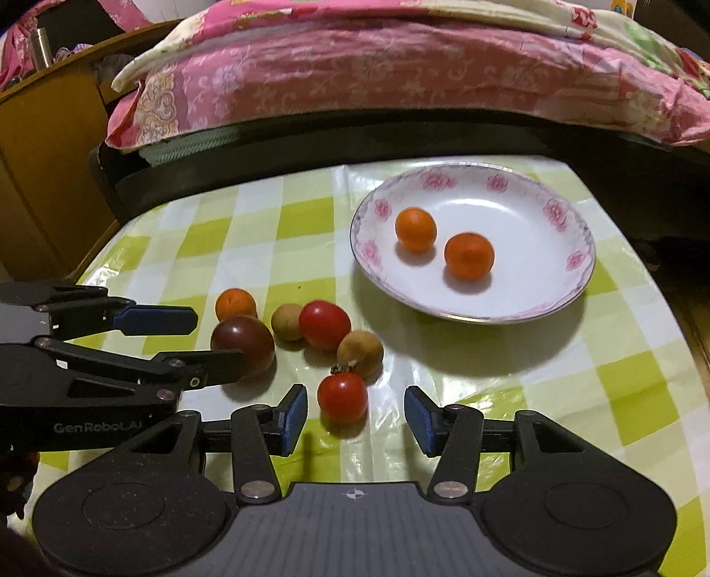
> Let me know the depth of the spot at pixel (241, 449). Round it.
Looks like 7 centimetres.
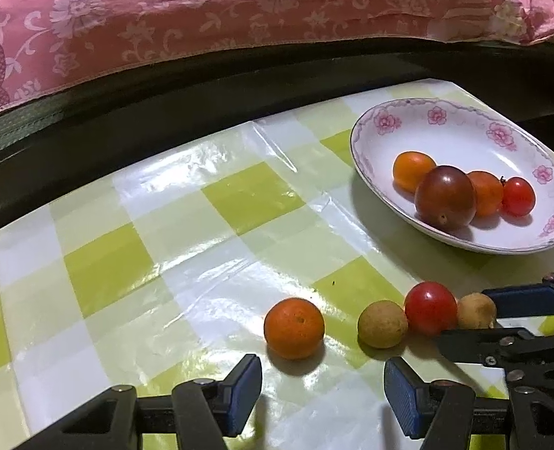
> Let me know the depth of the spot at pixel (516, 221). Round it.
Looks like 24 centimetres.
